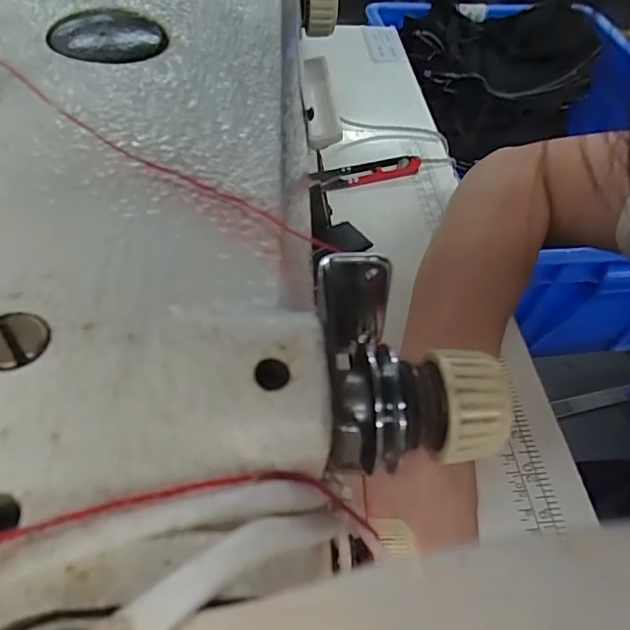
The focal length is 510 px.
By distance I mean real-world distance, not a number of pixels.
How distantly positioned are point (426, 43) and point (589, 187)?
18.77 inches

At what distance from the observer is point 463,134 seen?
0.778m

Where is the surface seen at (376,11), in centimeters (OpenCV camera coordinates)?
(9.3, -46.0, 77.8)

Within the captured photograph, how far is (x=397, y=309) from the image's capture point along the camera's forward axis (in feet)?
1.156

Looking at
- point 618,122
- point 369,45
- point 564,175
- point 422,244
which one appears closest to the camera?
point 564,175

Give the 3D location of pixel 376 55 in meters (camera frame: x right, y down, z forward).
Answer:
(0.068, -0.288, 0.568)

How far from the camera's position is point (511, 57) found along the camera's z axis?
722 millimetres

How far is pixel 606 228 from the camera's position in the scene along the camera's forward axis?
1.013 feet

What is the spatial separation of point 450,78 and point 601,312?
1.201ft

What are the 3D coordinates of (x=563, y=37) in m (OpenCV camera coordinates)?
(0.355, -0.396, 0.732)

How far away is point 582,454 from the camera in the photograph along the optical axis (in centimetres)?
117.7

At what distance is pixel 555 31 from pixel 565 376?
0.666 m

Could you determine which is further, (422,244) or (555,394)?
(555,394)

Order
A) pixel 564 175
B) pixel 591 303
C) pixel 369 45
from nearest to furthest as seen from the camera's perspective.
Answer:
pixel 564 175 → pixel 591 303 → pixel 369 45

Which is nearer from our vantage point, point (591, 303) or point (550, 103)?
point (591, 303)

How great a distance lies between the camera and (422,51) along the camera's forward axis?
68.5 cm

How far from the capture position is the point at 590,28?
0.703 meters

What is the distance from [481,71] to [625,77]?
22.0 cm

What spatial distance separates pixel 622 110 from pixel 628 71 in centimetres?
5.6

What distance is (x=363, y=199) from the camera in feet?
1.318

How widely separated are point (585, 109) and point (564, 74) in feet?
0.252

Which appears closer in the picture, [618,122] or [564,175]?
[564,175]

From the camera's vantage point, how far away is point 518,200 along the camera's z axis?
1.016 ft
